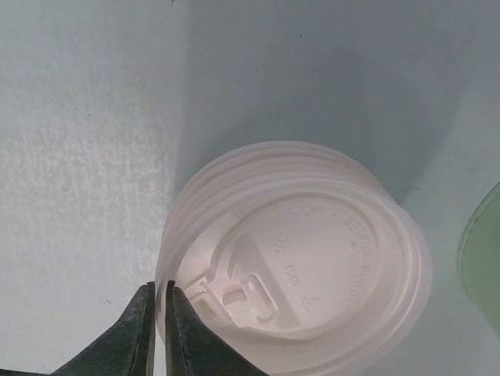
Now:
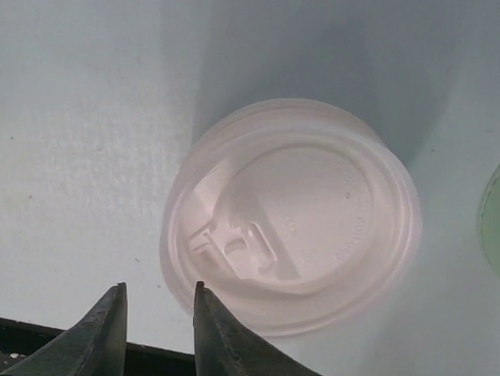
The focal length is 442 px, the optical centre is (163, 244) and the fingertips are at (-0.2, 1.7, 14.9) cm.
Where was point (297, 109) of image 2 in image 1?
[294, 155]
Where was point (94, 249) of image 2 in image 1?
[60, 292]
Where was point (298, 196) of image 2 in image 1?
[301, 247]
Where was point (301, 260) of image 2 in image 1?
[302, 308]
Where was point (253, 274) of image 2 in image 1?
[252, 323]
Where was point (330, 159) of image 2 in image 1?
[335, 210]
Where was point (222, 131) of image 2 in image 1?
[219, 180]
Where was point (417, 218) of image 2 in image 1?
[426, 267]
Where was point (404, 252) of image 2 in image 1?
[412, 301]
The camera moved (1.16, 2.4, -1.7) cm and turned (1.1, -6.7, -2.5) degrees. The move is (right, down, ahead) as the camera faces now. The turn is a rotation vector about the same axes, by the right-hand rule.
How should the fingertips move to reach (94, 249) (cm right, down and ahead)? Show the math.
Match in image 1: (60, 292)
Lens distortion: small
Corrected for the turn = (60, 292) rotated by (-1.1, 6.7, 2.5) degrees = (111, 296)
Shift in y = 296 - 249 = 47 px
Pixels from centre = 296 - 244 = 52 px
Depth = (focal length × move down - pixels from centre × move ahead) / shift = (442 × 2.4 - 52 × (-1.7)) / 47 = (1060.8 - (-88.4)) / 47 = 1149.2 / 47 = 24.5 cm
Right of the camera = (x - centre x) × depth / focal length = (94 - 163) × 24.5 / 442 = -3.8 cm
Down from the camera = (y - centre y) × depth / focal length = (249 - 244) × 24.5 / 442 = 0.3 cm
From the fingertips = (right, down, depth) - fingertips = (-3.8, 0.3, 24.5) - (-0.2, 1.7, 14.9) = (-3.6, -1.4, 9.6) cm
Between the fingers? no
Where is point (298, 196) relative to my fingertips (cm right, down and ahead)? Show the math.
Match in image 1: (301, 247)
Lens distortion: small
Corrected for the turn = (301, 247) rotated by (-1.1, 6.7, 2.5) degrees = (360, 263)
Shift in y = 263 - 196 = 67 px
Pixels from centre = 263 - 244 = 19 px
Depth = (focal length × move down - pixels from centre × move ahead) / shift = (442 × 2.4 - 19 × (-1.7)) / 67 = (1060.8 - (-32.3)) / 67 = 1093.1 / 67 = 16.3 cm
Right of the camera = (x - centre x) × depth / focal length = (298 - 163) × 16.3 / 442 = 5.0 cm
Down from the camera = (y - centre y) × depth / focal length = (196 - 244) × 16.3 / 442 = -1.8 cm
From the fingertips = (right, down, depth) - fingertips = (5.0, -1.8, 16.3) - (-0.2, 1.7, 14.9) = (5.2, -3.5, 1.4) cm
Between the fingers? no
